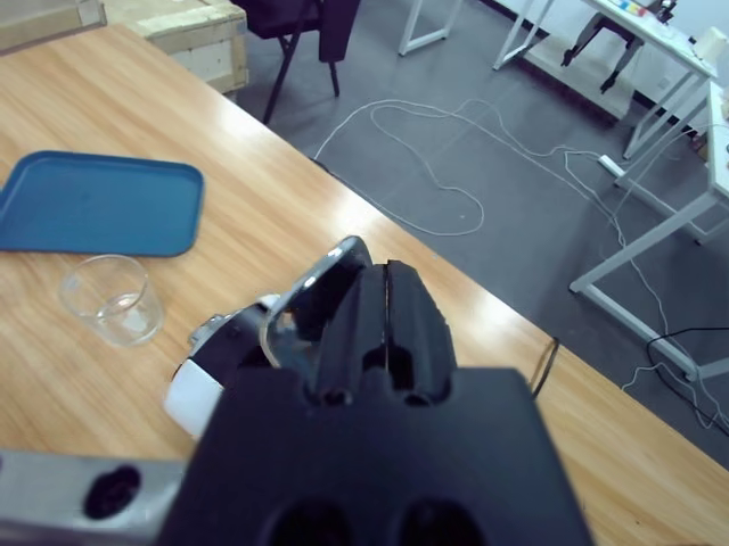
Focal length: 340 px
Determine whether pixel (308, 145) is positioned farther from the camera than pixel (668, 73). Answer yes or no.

no

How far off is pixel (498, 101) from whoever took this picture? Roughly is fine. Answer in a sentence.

The camera sees pixel (498, 101) at a depth of 8 feet.

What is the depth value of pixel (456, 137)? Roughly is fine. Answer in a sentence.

The camera is separated from pixel (456, 137) by 7 feet.

